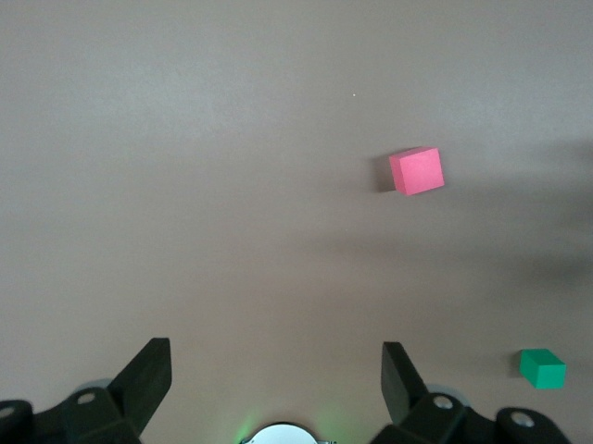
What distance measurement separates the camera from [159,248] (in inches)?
24.79

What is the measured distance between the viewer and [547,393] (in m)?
0.710

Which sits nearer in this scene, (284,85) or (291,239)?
(284,85)

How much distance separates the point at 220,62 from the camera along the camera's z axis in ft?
1.831

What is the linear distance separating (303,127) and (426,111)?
20.1 centimetres

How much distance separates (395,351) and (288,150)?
0.489 m

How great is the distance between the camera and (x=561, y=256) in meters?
0.641

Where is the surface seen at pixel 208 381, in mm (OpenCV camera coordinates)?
(-176, 304, 696)

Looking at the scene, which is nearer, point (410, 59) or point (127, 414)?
point (127, 414)

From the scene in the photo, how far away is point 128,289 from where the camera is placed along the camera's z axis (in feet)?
2.127

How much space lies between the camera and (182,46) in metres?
0.552

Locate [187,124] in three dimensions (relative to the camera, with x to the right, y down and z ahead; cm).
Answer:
(-18.1, -16.5, 58.0)

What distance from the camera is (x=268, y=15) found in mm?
542

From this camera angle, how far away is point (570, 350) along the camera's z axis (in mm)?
687

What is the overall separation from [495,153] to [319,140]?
295mm

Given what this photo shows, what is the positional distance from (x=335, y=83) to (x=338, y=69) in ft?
0.069

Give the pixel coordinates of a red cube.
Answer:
(415, 171)

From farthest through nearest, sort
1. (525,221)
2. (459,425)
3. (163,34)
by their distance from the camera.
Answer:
(525,221) → (163,34) → (459,425)
